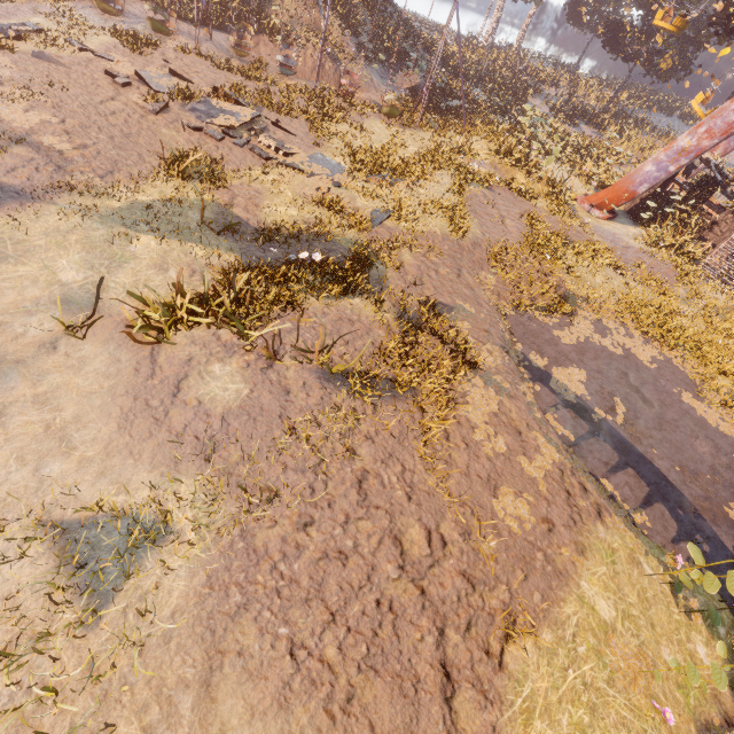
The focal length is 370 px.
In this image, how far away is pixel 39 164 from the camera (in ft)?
28.7

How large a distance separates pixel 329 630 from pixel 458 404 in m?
4.77

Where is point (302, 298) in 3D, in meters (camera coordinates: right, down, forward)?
(-1.51, -1.59, 8.57)

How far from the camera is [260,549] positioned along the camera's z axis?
5086 millimetres

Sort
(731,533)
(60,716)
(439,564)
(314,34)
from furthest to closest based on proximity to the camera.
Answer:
(314,34), (731,533), (439,564), (60,716)

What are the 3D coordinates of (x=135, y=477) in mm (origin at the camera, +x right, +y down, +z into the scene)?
(-3267, 1564, 5188)

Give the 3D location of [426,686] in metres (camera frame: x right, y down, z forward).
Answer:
(0.74, 4.03, 4.63)

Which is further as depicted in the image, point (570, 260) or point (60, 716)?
point (570, 260)

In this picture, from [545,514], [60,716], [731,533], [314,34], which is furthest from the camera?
[314,34]

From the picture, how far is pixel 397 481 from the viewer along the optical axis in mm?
6324

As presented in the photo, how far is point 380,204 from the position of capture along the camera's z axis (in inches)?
505

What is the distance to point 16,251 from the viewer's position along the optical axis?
23.1 feet

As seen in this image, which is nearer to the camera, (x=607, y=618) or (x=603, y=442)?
(x=607, y=618)

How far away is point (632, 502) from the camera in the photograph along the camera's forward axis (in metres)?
8.28

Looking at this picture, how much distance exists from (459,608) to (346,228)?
9.89m

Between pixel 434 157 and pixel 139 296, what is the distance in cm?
1512

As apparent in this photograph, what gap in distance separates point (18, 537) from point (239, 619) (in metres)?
2.69

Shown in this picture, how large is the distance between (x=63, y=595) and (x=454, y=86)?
3746 centimetres

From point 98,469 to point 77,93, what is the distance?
42.3ft

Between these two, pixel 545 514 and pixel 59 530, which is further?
pixel 545 514

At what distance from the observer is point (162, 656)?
414 cm

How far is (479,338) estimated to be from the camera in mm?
9633

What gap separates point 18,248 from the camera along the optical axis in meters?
7.10
